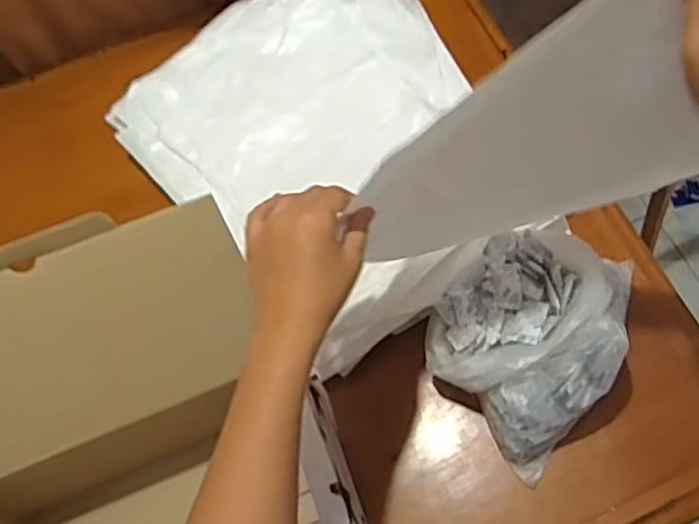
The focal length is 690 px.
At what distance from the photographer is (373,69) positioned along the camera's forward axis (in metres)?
0.771

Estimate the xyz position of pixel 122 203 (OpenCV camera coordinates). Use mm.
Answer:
(-239, -61, 815)

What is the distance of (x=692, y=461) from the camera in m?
0.540

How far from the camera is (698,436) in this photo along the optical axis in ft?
1.802

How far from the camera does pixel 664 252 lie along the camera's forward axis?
1423 mm

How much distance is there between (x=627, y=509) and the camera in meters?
0.538

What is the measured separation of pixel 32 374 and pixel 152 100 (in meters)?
0.342

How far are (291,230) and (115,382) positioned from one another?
0.254 metres

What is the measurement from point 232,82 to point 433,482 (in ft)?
1.562

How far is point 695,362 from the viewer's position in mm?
585

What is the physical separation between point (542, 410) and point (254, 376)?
0.836ft

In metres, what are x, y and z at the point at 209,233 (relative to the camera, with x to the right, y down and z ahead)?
(-0.100, -0.019, 0.549)

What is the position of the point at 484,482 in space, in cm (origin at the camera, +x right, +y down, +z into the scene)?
(12.2, 19.6, 58.5)

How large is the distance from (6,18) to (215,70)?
247 millimetres

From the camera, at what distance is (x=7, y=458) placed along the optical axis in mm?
581

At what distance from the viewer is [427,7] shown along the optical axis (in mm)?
857

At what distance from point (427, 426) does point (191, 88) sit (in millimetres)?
447

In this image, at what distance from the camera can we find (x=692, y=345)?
23.38 inches
